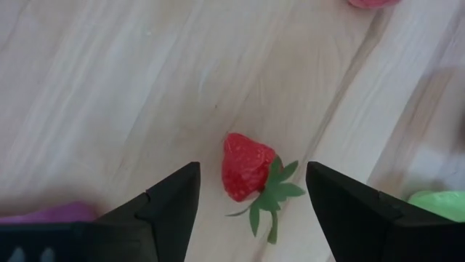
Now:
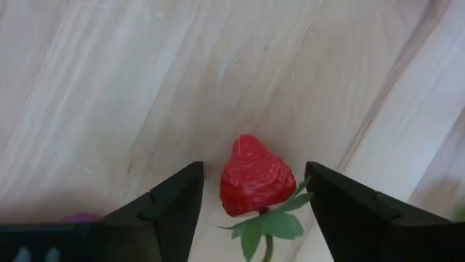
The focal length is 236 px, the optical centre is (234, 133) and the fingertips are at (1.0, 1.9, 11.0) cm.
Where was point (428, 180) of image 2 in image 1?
[379, 171]
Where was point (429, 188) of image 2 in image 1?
[380, 177]
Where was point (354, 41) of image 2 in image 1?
[312, 54]
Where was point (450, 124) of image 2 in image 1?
[393, 125]
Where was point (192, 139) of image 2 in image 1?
[178, 136]
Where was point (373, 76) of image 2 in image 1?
[328, 83]
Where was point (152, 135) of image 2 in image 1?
[142, 134]
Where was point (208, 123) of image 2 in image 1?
[191, 122]
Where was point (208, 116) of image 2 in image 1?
[191, 116]
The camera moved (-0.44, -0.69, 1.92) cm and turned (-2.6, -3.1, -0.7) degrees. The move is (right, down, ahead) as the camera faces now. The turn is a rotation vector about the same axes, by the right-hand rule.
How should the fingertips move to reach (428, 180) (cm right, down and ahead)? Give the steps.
Match in image 1: (379, 171)
Lens distortion: small
Without the rotation = (379, 171) rotated by (2.6, 3.1, 0.7) degrees = (396, 163)
Shift in x = 396 - 428 = -32 px
Pixels from centre = 396 - 234 = 162 px
Depth = (focal length × move right - pixels from centre × move ahead) / shift = (236 × (-0.44) - 162 × 1.92) / (-32) = (-103.84 - 311.04) / (-32) = -414.88 / (-32) = 13.0 cm
Right of the camera ≈ 10.8 cm
Down from the camera ≈ 2.7 cm
From the fingertips = (right, down, depth) - fingertips = (10.8, 2.7, 13.0) - (1.0, 1.9, 11.0) = (9.8, 0.8, 2.0) cm
Would closing now pinch that exact spot? no
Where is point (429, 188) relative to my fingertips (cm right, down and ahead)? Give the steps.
Match in image 1: (380, 177)
Lens distortion: small
Without the rotation = (380, 177) rotated by (2.6, 3.1, 0.7) degrees = (397, 169)
Shift in x = 397 - 429 = -32 px
Pixels from centre = 397 - 234 = 163 px
Depth = (focal length × move right - pixels from centre × move ahead) / shift = (236 × (-0.44) - 163 × 1.92) / (-32) = (-103.84 - 312.96) / (-32) = -416.8 / (-32) = 13.0 cm
Right of the camera ≈ 10.9 cm
Down from the camera ≈ 3.1 cm
From the fingertips = (right, down, depth) - fingertips = (10.9, 3.1, 13.0) - (1.0, 1.9, 11.0) = (9.9, 1.2, 2.0) cm
Would closing now pinch that exact spot? no
